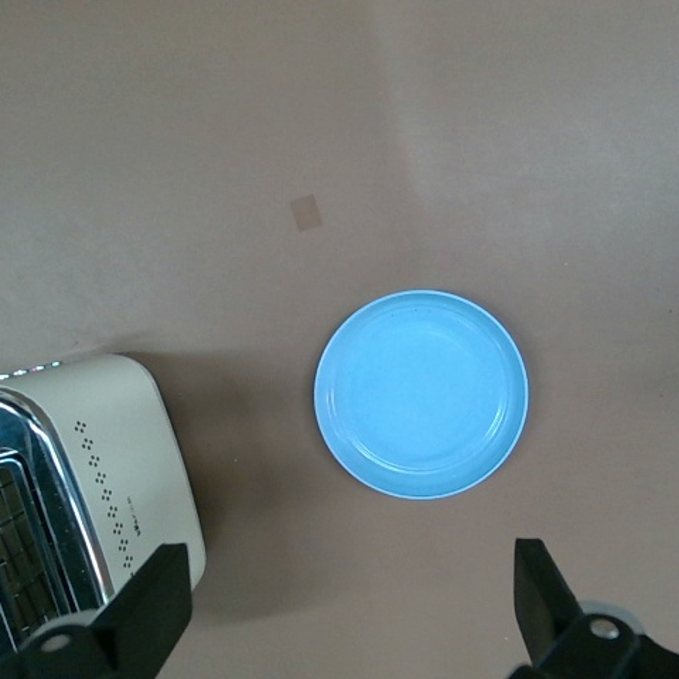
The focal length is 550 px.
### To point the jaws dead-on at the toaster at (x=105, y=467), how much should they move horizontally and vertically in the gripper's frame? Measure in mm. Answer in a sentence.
The gripper should go 199 mm to the left and 48 mm down.

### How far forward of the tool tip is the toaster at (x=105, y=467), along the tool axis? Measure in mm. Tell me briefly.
Roughly 230 mm.

